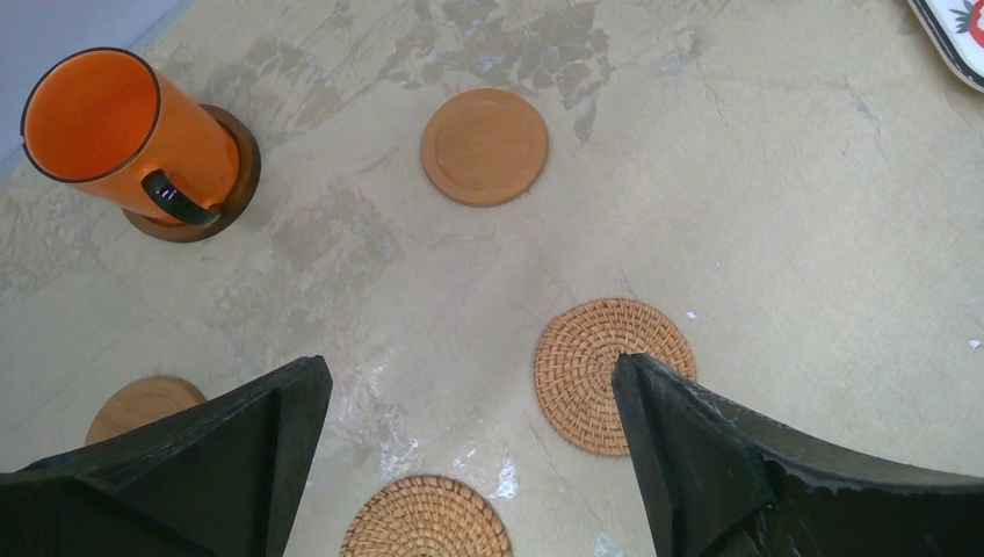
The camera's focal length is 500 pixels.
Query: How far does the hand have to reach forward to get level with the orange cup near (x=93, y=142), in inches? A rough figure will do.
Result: Approx. 8 in
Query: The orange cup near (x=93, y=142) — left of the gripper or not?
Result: Yep
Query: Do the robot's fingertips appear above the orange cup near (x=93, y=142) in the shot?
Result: Nope
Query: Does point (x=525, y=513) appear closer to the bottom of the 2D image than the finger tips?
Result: Yep
